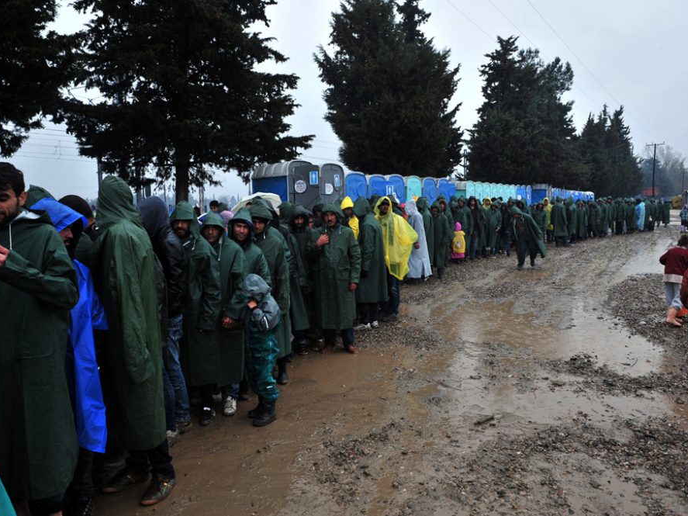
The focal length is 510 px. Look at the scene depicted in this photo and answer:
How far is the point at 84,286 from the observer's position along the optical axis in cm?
286

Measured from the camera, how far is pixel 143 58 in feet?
43.6

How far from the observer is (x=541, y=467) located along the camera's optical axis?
141 inches

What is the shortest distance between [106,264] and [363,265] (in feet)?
14.9

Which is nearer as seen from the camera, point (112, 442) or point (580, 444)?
point (112, 442)

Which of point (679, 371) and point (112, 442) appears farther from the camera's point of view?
point (679, 371)

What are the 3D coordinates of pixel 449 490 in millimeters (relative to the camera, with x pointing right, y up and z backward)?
(682, -1507, -3303)

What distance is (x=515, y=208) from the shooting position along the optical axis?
13.8 m

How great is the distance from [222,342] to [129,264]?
1694 mm

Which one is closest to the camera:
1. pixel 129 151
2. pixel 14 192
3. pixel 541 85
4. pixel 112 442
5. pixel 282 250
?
pixel 14 192

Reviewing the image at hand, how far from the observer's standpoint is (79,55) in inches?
479

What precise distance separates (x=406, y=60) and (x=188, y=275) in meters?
23.2

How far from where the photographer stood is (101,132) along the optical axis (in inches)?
571

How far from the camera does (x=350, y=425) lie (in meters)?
4.32

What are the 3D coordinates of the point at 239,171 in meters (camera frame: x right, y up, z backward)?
(-3.55, 2.91, -17.08)

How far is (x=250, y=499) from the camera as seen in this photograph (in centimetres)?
325

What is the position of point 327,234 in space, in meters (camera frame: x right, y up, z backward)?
(-0.21, 0.30, -6.52)

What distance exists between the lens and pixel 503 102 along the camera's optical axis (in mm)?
40921

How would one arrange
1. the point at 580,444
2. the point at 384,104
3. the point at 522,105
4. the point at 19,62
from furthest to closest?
the point at 522,105 → the point at 384,104 → the point at 19,62 → the point at 580,444

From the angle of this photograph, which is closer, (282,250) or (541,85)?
(282,250)

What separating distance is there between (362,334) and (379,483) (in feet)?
13.1

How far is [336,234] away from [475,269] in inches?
338

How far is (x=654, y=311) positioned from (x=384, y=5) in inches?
898
